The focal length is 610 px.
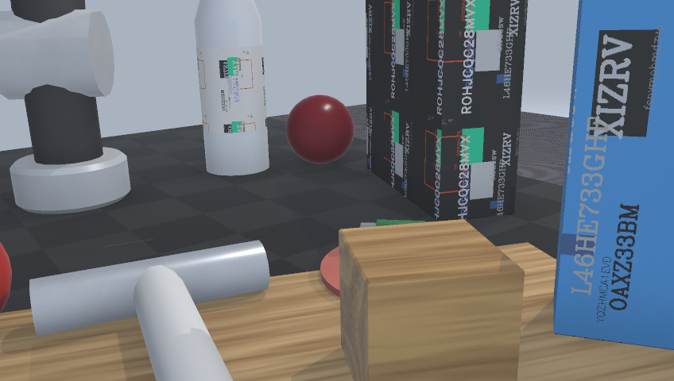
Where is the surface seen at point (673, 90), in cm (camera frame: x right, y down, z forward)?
(12.9, -3.8, 23.3)

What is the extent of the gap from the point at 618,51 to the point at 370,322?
142 millimetres

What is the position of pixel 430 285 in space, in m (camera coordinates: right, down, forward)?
(0.031, 0.032, 0.205)

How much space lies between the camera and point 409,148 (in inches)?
18.28

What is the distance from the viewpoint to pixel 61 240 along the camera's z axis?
40.8 centimetres

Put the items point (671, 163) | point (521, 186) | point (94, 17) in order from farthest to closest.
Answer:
point (521, 186) → point (94, 17) → point (671, 163)

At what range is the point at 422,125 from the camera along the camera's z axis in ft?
1.43

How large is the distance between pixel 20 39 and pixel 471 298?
38.2 centimetres

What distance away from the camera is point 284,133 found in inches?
29.64

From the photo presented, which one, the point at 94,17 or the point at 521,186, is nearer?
the point at 94,17

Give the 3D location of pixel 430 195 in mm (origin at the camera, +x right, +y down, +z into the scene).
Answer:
(67, 4, 434)

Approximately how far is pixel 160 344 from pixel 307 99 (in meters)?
0.38

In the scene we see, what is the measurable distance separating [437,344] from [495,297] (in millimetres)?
26

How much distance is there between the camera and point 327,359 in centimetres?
25.9

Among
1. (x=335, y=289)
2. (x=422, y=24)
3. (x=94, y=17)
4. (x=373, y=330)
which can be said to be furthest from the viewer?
(x=94, y=17)

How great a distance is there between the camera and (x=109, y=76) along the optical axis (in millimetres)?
487

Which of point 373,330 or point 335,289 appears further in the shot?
point 335,289

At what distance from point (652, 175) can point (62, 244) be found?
0.35 meters

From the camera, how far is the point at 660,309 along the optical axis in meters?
0.26

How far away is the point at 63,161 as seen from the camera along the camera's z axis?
46.7 cm

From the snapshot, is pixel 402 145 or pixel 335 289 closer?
pixel 335 289

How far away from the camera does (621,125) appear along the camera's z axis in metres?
0.24

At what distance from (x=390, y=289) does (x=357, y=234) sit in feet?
0.15
